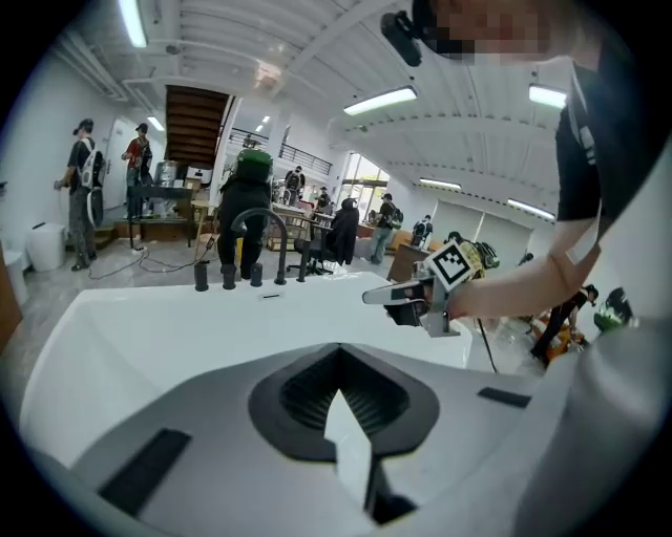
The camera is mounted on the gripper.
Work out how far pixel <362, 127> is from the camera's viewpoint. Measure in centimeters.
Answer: 223.8 cm.
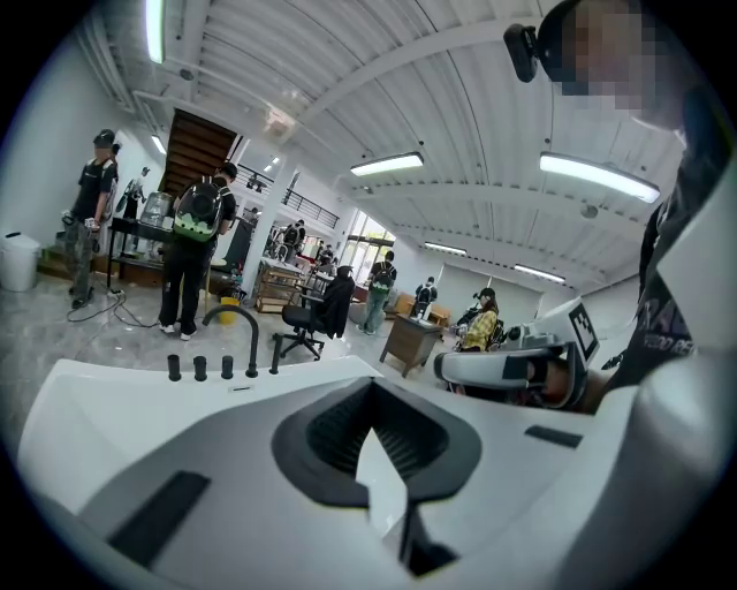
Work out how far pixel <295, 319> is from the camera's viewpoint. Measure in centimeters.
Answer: 160.2 cm.
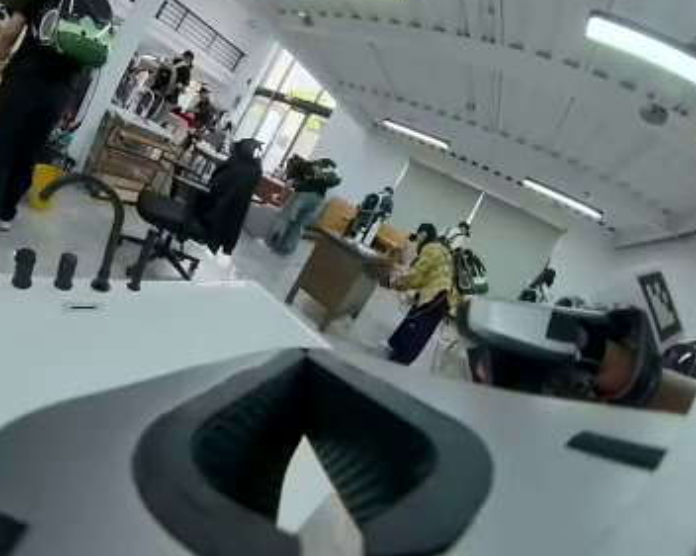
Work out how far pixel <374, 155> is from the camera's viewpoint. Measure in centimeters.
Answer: 432.4 cm.
